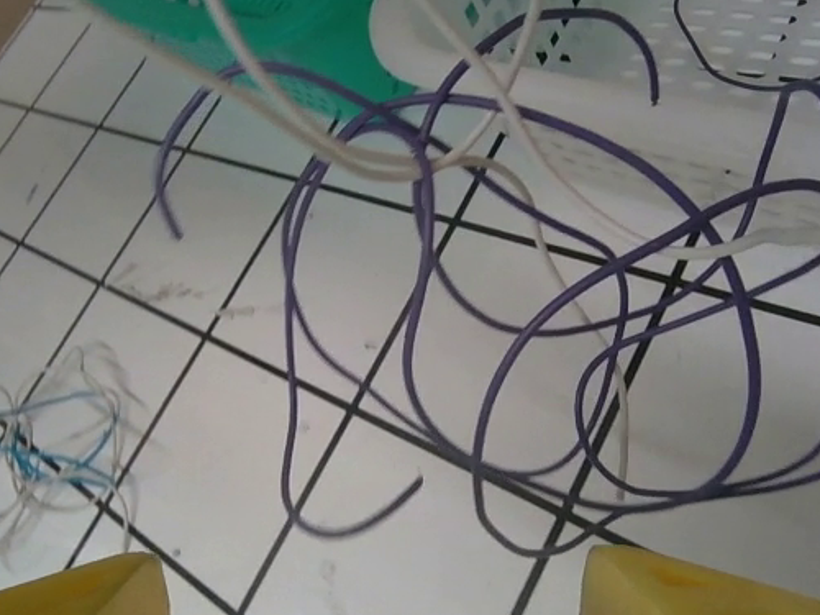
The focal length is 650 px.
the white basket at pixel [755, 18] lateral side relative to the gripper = right
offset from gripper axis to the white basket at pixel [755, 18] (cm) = right 17, then up 7
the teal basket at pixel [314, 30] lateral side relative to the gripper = left
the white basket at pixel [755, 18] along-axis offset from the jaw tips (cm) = 24
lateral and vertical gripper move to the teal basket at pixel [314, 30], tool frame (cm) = left 2, then up 7
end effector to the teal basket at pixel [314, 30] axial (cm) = 20
